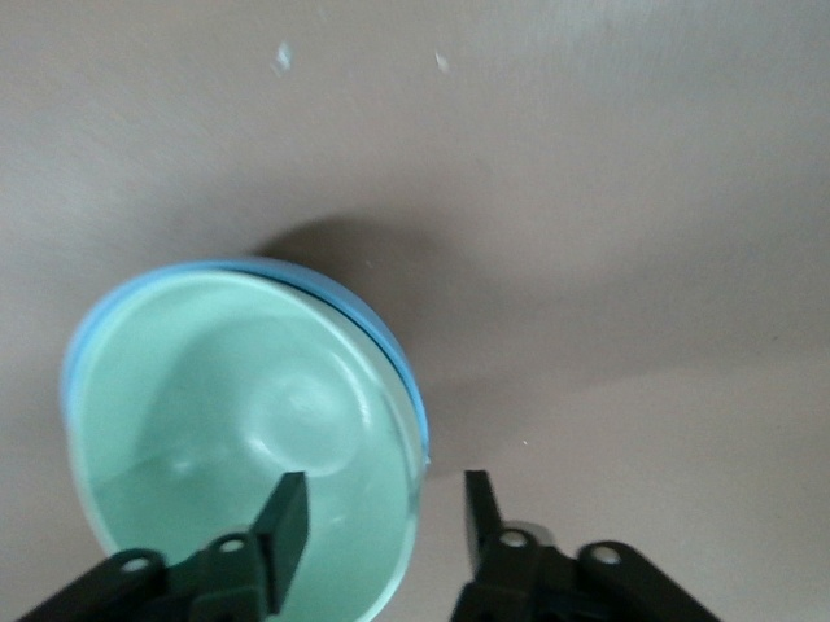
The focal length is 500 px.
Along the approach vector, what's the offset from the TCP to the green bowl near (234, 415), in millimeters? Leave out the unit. 53
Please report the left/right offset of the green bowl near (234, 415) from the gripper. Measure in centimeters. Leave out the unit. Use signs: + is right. -6.8
